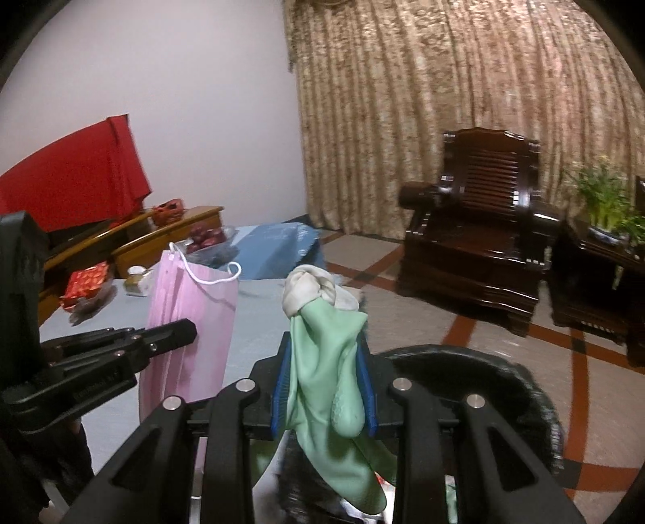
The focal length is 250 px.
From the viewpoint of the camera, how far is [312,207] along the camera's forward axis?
273.4 cm

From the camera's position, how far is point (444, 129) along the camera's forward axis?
1469mm

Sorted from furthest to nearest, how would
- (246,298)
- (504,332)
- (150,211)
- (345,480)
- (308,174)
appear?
(308,174) > (150,211) > (504,332) > (246,298) > (345,480)

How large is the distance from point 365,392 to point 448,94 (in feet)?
6.749

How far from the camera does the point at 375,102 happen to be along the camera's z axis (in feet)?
5.758

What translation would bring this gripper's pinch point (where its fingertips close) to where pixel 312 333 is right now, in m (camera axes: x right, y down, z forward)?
(-0.006, -0.009, -0.014)

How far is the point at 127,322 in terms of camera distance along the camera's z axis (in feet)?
1.744

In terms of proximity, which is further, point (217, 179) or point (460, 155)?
point (217, 179)

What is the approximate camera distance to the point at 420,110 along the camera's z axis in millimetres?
1532

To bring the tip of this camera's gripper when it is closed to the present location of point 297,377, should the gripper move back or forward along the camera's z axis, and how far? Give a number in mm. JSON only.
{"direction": "back", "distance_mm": 27}

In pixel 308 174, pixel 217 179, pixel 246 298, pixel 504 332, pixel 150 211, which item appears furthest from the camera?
pixel 308 174

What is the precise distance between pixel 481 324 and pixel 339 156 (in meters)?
1.944

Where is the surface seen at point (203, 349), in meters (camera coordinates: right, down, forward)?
(-0.088, 0.056, 0.164)

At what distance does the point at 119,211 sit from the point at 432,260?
5.805ft

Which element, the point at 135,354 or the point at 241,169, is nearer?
the point at 135,354

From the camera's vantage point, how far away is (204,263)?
2.498ft

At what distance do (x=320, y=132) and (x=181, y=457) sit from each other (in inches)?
105.68

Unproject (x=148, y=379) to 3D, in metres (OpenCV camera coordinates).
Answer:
(-0.125, 0.076, 0.135)

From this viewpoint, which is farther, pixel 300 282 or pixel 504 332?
pixel 504 332

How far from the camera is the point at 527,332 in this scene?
883 millimetres

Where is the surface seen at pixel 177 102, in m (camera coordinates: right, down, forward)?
(-1.160, -1.387, 1.378)

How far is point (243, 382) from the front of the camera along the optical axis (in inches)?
3.12

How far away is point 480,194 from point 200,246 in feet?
5.347

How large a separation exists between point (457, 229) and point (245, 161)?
6.076ft

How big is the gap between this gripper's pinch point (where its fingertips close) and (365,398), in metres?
0.053

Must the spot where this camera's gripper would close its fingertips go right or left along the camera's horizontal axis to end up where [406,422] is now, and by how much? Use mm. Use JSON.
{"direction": "right", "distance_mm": 24}

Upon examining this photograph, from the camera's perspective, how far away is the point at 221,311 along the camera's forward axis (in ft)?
0.582
